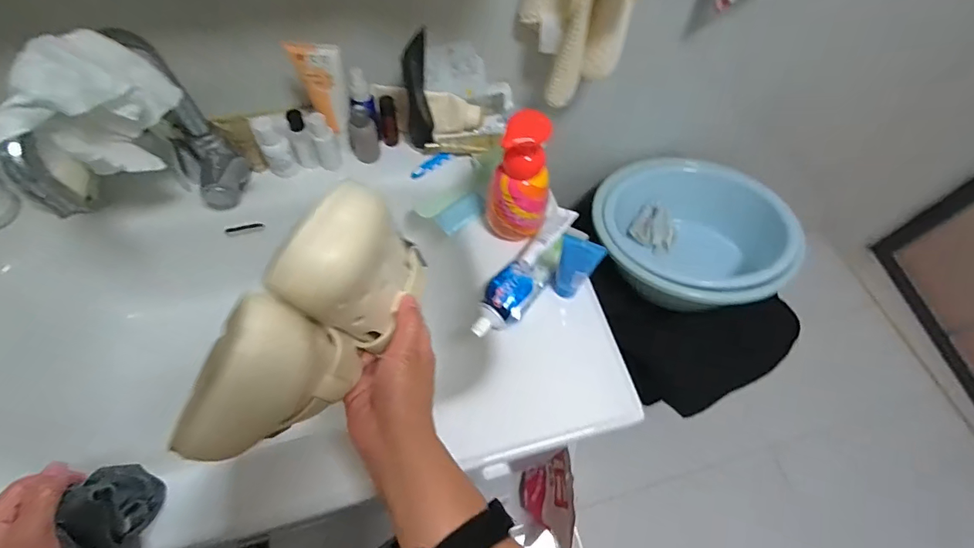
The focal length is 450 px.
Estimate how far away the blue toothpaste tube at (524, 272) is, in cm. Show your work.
Edge pixels: (571, 210), (477, 336)
True span ≈ 18.3 cm
Span in pixels = √((571 - 477)² + (336 - 210)²) = 157 px
Distance from the camera = focal length × true span / span in pixels = 450 × 18.3 / 157 = 52.5 cm
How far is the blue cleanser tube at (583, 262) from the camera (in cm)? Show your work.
Edge pixels: (587, 239), (568, 298)
True span ≈ 6.7 cm
Span in pixels = √((587 - 568)² + (298 - 239)²) = 62 px
Distance from the camera = focal length × true span / span in pixels = 450 × 6.7 / 62 = 48.6 cm
